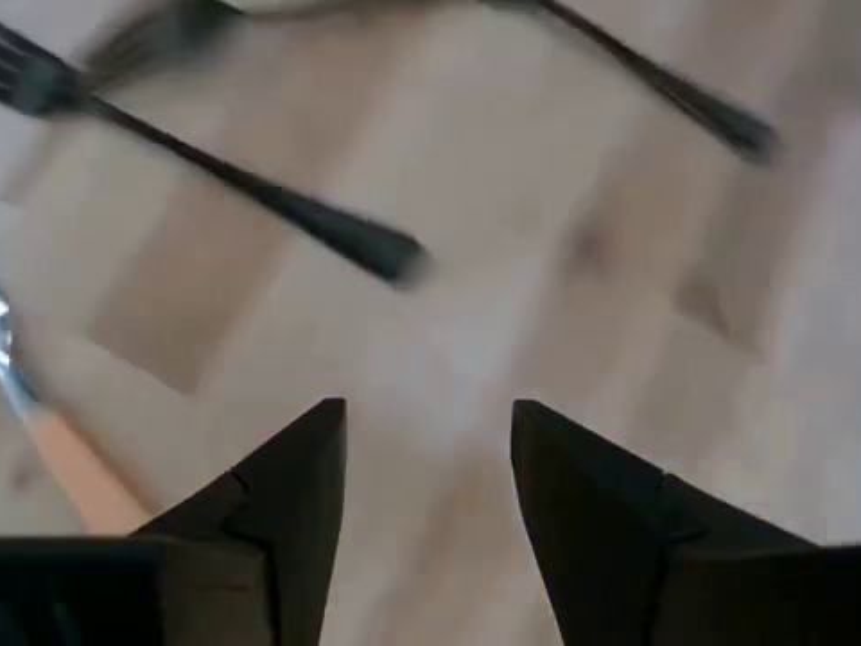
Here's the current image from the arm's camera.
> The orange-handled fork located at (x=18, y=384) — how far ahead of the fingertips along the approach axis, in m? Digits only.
0.078
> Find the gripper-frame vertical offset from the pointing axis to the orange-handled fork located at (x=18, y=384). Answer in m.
down: 0.030
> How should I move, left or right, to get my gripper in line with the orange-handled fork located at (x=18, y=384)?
left
